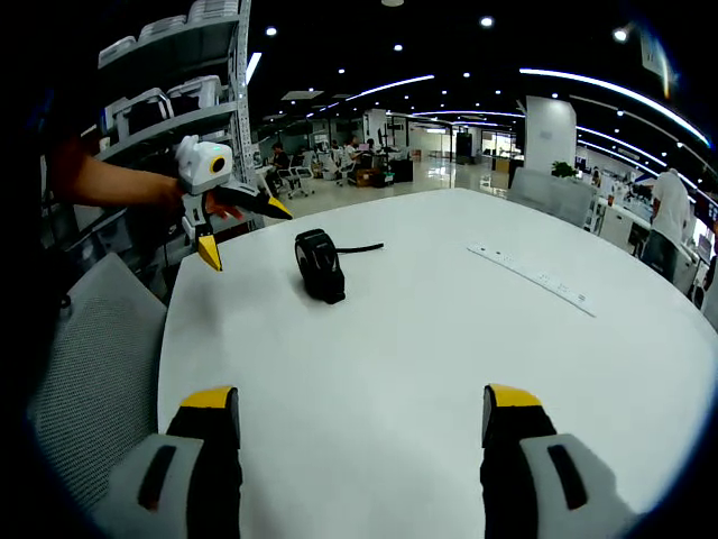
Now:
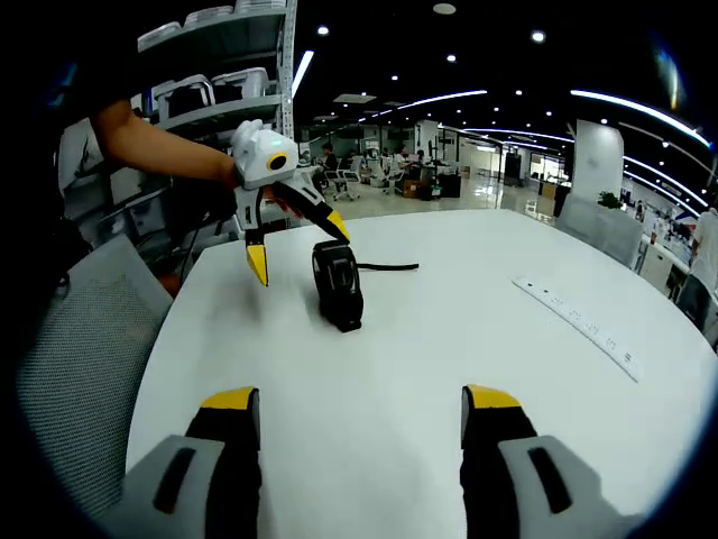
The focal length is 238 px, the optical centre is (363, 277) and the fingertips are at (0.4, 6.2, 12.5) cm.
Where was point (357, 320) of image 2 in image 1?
[341, 292]
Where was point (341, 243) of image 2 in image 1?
[319, 231]
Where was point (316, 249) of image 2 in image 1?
[299, 239]
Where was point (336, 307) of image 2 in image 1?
[320, 284]
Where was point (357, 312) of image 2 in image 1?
[340, 286]
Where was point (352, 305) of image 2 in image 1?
[335, 281]
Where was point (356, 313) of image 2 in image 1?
[339, 287]
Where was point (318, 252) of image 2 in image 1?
[301, 241]
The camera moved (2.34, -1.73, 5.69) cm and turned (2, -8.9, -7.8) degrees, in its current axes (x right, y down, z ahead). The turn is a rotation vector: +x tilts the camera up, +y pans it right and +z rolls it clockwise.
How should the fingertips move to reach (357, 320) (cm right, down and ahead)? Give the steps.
Match in image 1: (341, 292)
Lens distortion: small
Corrected for the turn = (341, 292) rotated by (-2, 8.9, 7.8) degrees = (376, 300)
Parallax in y = 300 - 320 = -20 px
Pixels from centre = 300 - 277 = 23 px
Depth = (focal length · move down - pixels from centre · move ahead) / parallax = (238 · (-1.73) - 23 · 5.69) / (-20) = (-411.74 - 130.87) / (-20) = -542.61 / (-20) = 27.1 cm
Right of the camera = (x - centre x) · depth / focal length = (357 - 363) · 27.1 / 238 = -0.7 cm
Down from the camera = (y - centre y) · depth / focal length = (320 - 277) · 27.1 / 238 = 4.9 cm
Offset = (right, down, depth) - fingertips = (-0.7, 4.9, 27.1) - (0.4, 6.2, 12.5) = (-1.1, -1.3, 14.6) cm
Between the fingers? no
